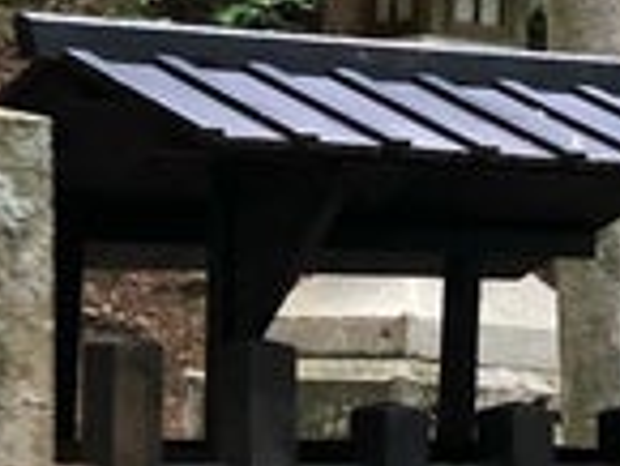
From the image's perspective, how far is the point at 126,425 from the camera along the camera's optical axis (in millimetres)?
3406

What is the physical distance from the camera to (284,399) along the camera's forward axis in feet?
11.8

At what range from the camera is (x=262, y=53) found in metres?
3.81

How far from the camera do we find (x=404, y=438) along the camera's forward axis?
3.70 m

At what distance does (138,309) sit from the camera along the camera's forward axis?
1647 centimetres

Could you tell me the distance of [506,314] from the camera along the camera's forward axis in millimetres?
11140

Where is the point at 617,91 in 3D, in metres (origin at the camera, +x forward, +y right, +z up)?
(4.18, 0.49, 0.23)

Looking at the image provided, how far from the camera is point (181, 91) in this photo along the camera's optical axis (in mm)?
3567

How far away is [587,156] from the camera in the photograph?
3721mm

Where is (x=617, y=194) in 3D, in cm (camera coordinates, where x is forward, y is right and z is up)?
(476, 56, 7)

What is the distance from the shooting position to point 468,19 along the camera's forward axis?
36.4 ft

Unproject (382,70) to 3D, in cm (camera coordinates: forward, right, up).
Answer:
(394, 11, 25)
